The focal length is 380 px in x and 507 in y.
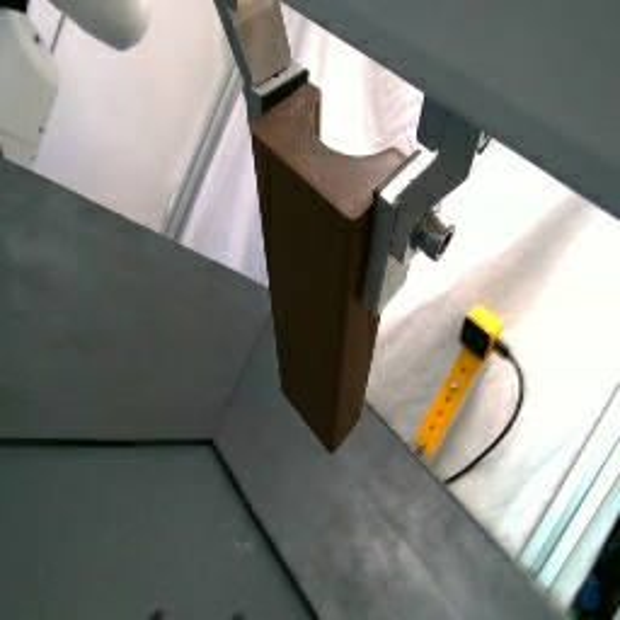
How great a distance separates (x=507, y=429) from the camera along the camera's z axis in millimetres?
521

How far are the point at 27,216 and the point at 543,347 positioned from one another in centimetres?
64.8

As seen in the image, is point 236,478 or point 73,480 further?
point 236,478

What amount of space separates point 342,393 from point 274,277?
5.1 cm

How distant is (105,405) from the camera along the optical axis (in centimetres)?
42.1

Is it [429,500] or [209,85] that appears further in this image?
[209,85]

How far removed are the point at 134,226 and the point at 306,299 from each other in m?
0.40

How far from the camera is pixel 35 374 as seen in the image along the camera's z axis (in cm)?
36.9

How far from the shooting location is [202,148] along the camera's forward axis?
101.5cm

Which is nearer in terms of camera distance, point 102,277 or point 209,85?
point 102,277

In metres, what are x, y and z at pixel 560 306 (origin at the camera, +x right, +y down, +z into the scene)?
(0.363, -0.007, 0.528)

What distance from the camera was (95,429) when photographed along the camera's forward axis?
40.9cm

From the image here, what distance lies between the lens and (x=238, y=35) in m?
0.12

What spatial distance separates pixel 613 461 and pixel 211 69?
1.03 metres

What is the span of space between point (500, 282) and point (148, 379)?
0.51 meters

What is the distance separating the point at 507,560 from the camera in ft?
1.43

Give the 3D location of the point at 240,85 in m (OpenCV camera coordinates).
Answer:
(-0.166, -0.458, 1.017)

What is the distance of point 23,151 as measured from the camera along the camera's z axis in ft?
1.69

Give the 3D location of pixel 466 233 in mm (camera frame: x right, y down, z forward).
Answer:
(264, -96, 609)

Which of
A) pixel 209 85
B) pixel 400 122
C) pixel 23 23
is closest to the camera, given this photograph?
pixel 23 23

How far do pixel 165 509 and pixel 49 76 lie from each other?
0.46 meters

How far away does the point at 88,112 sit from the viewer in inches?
33.43

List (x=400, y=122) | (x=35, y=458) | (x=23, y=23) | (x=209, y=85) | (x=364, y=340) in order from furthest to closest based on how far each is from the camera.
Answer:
(x=209, y=85)
(x=400, y=122)
(x=23, y=23)
(x=35, y=458)
(x=364, y=340)
